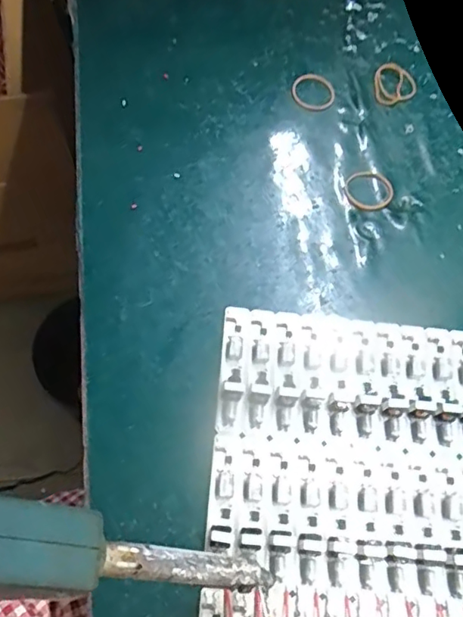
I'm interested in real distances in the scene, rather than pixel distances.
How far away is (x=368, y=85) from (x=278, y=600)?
344 mm

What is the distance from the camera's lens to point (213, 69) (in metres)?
0.40

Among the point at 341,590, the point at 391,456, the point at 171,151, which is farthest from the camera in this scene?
the point at 171,151

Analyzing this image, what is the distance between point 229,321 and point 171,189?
0.323 feet

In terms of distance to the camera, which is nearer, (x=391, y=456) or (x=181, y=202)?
(x=391, y=456)

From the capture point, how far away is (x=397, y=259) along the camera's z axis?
343 millimetres

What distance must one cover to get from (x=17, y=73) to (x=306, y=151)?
473 millimetres

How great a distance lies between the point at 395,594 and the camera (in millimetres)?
263

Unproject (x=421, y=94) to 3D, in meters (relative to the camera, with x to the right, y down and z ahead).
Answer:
(0.137, -0.154, 0.398)

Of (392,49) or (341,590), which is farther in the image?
(392,49)

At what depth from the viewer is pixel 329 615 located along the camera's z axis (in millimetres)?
256

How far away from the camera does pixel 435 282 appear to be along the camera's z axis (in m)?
0.34

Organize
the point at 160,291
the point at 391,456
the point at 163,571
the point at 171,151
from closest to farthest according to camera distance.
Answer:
1. the point at 163,571
2. the point at 391,456
3. the point at 160,291
4. the point at 171,151

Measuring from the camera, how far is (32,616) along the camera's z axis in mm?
308

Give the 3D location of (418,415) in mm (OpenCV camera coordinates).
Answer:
(103, 59, 297)

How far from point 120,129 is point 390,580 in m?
0.31

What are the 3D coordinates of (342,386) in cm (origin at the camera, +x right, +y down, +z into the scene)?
(6.2, 4.4, 30.2)

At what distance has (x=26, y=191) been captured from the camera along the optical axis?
2.581 feet

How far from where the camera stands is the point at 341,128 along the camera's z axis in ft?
1.25

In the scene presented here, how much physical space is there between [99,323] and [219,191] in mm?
117

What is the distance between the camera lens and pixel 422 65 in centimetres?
41.2

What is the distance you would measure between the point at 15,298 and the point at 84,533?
91.8 cm

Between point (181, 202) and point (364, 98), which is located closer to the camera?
point (181, 202)
